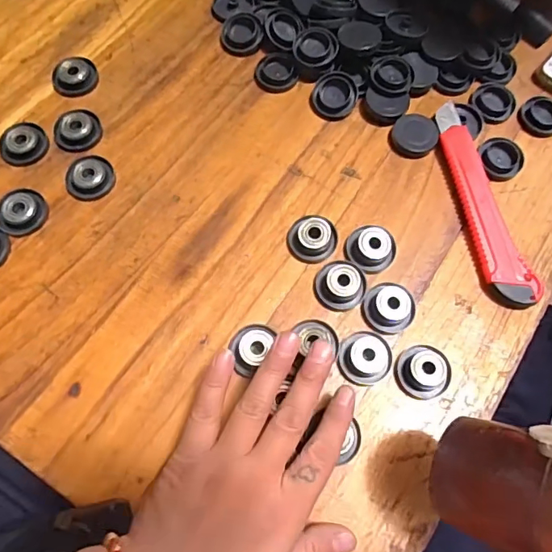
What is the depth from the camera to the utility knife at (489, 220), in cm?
34.8
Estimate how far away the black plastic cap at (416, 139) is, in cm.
36.6
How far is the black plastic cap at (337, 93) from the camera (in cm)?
37.0
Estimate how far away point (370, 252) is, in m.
0.324
